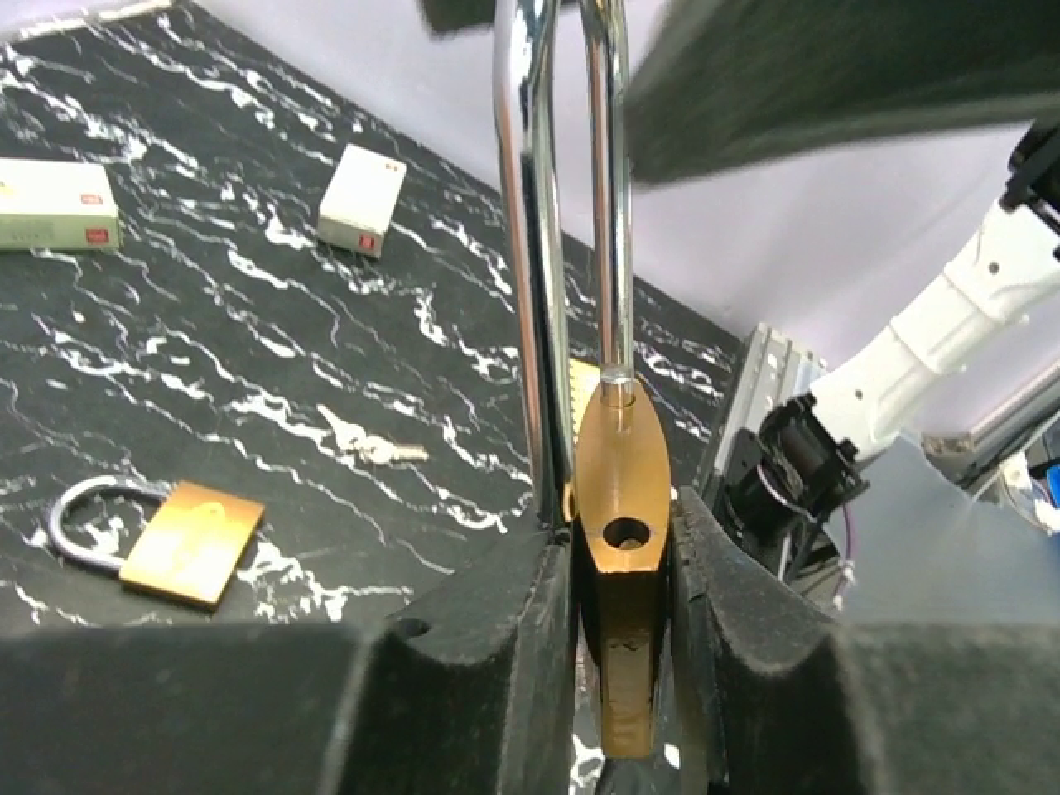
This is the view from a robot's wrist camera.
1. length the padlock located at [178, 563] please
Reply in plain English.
Somewhere around 9.9 cm.
